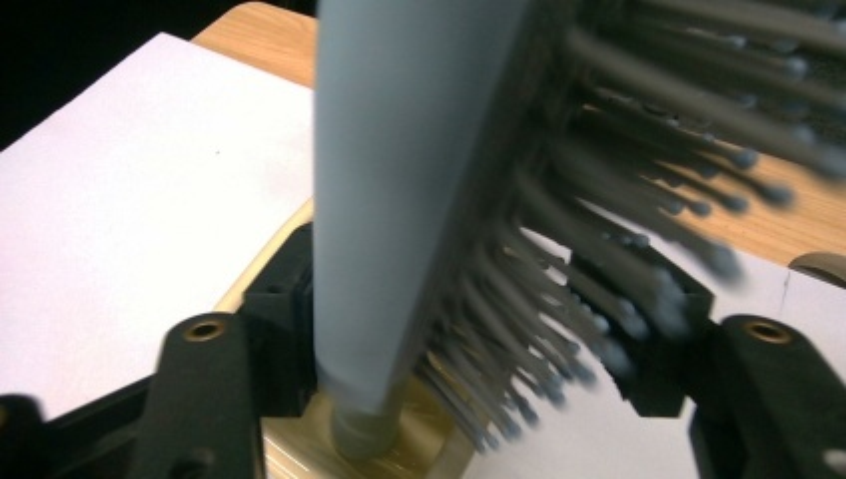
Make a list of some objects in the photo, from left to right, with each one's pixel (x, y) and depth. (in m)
white paper sheet: [126, 216]; 0.291 m
white paper sheet: [597, 436]; 0.193 m

